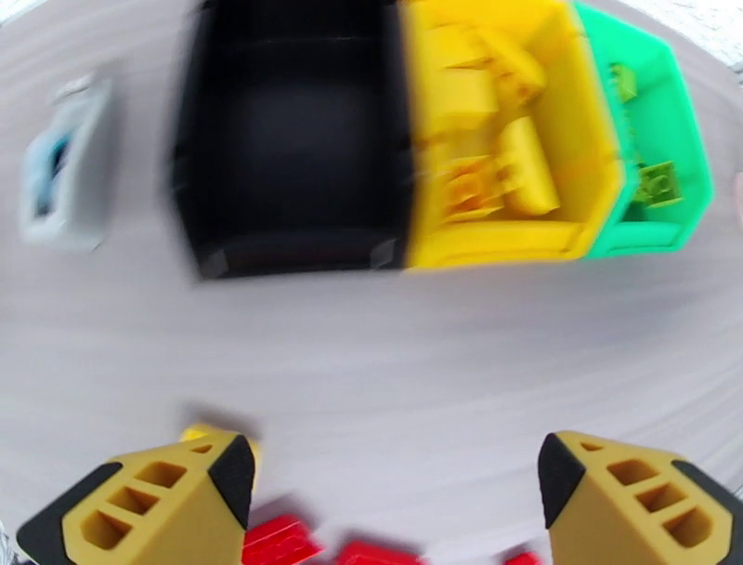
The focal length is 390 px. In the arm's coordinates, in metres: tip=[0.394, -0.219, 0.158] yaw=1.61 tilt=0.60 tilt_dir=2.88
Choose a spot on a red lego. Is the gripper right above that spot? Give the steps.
Red lego: pixel (282, 540)
Spot straight below the gripper: (338, 375)
Gap right in the image ≈ -0.041 m
Gap up in the image ≈ -0.112 m
Image right, in the arm's axes = (cos(yaw), sin(yaw)) = (cos(1.61), sin(1.61)) = (-0.039, 0.999)
Image up, in the arm's axes = (-sin(yaw), cos(yaw)) = (-0.999, -0.039)
Move = gap right · image right + gap up · image up = -0.041 · (-0.039, 0.999) + (-0.112) · (-0.999, -0.039) = (0.113, -0.037) m
Target = tip + move = (0.394, -0.219) + (0.113, -0.037) = (0.507, -0.256) m
Distance to move = √(0.113² + (-0.037)²) = 0.119 m
Lined up (within 0.02 m)? 0.119 ≥ 0.02, so no
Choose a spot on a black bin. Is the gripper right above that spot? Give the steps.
Black bin: pixel (293, 153)
Spot straight below the gripper: (338, 375)
Gap right in the image ≈ -0.032 m
Gap up in the image ≈ 0.137 m
Image right, in the arm's axes = (cos(yaw), sin(yaw)) = (cos(1.61), sin(1.61)) = (-0.039, 0.999)
Image up, in the arm's axes = (-sin(yaw), cos(yaw)) = (-0.999, -0.039)
Move = gap right · image right + gap up · image up = -0.032 · (-0.039, 0.999) + 0.137 · (-0.999, -0.039) = (-0.136, -0.037) m
Target = tip + move = (0.394, -0.219) + (-0.136, -0.037) = (0.258, -0.256) m
Distance to move = √((-0.136)² + (-0.037)²) = 0.141 m
Lined up (within 0.02 m)? 0.141 ≥ 0.02, so no
